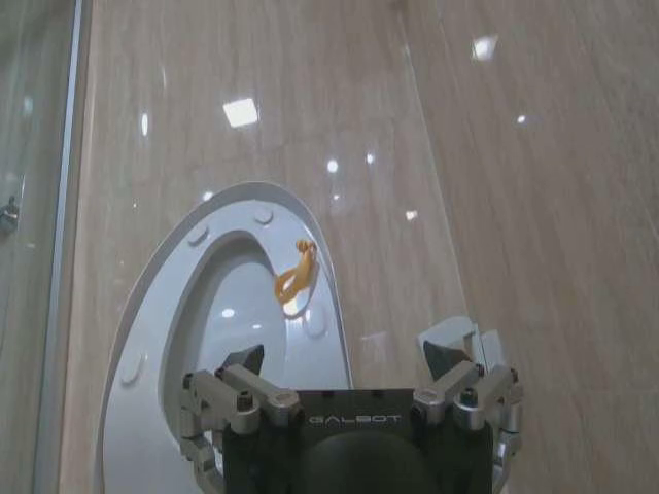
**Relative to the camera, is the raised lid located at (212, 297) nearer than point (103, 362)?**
Yes

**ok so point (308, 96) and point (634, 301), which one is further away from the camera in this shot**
Point (308, 96)

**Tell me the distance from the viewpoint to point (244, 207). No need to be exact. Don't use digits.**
Sixty-seven centimetres

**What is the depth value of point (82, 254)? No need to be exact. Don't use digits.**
Ninety-nine centimetres

